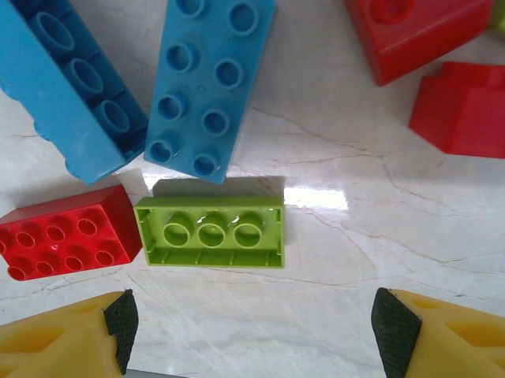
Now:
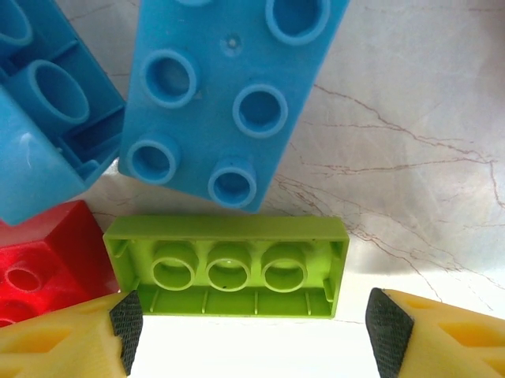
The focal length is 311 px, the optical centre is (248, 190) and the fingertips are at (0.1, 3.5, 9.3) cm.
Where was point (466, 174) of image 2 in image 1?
[367, 165]
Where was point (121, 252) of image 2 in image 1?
[144, 219]
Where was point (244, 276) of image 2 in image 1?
[221, 237]
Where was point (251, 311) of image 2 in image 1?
[228, 263]
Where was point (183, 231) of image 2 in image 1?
[182, 204]
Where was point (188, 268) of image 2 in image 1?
[186, 230]
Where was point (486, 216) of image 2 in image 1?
[388, 195]
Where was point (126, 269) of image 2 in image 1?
[147, 229]
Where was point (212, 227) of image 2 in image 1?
[200, 201]
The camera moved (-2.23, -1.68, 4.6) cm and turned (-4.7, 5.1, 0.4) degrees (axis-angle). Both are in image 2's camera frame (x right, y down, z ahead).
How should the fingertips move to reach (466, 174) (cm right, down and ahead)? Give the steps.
In image 1: (367, 165)
Lens distortion: small
Corrected for the turn = (367, 165) rotated by (4.7, -5.1, -0.4) degrees = (337, 139)
Shift in x = 337 − 466 = -129 px
Pixels from centre = 337 − 248 = 89 px
Depth = (focal length × move right − pixels from centre × move ahead) / shift = (311 × (-2.23) − 89 × 4.6) / (-129) = (-693.53 − 409.4) / (-129) = -1102.93 / (-129) = 8.5 cm
Right of the camera = (x − centre x) × depth / focal length = (466 − 248) × 8.5 / 311 = 6.0 cm
Down from the camera = (y − centre y) × depth / focal length = (174 − 190) × 8.5 / 311 = -0.4 cm
From the fingertips = (right, down, depth) − fingertips = (6.0, -0.4, 8.5) − (0.1, 3.5, 9.3) = (5.9, -3.9, -0.8) cm
Between the fingers? no
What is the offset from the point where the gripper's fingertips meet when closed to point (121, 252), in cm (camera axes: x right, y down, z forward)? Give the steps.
In image 1: (144, 219)
Lens distortion: small
Corrected for the turn = (144, 219) rotated by (4.7, -5.1, -0.4) degrees = (113, 195)
Shift in y = 195 − 252 = -57 px
Pixels from centre = 195 − 190 = 5 px
Depth = (focal length × move down − pixels from centre × move ahead) / shift = (311 × (-1.68) − 5 × 4.6) / (-57) = (-522.48 − 23) / (-57) = -545.48 / (-57) = 9.6 cm
Right of the camera = (x − centre x) × depth / focal length = (121 − 248) × 9.6 / 311 = -3.9 cm
Down from the camera = (y − centre y) × depth / focal length = (252 − 190) × 9.6 / 311 = 1.9 cm
From the fingertips = (right, down, depth) − fingertips = (-3.9, 1.9, 9.6) − (0.1, 3.5, 9.3) = (-4.0, -1.6, 0.3) cm
Between the fingers? maybe
